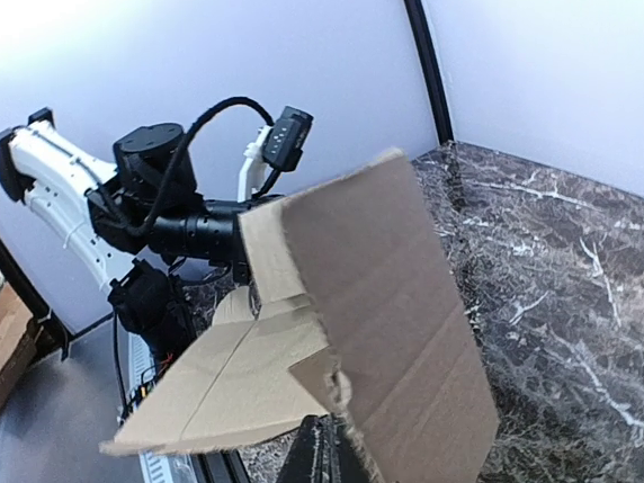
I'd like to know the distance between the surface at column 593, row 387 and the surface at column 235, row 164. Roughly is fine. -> 686mm
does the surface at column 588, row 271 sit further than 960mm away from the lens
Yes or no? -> no
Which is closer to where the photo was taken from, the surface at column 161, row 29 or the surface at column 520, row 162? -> the surface at column 161, row 29
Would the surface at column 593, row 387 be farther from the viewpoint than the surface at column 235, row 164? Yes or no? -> no
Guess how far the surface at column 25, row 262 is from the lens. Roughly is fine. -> 602mm
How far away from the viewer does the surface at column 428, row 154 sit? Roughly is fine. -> 861mm
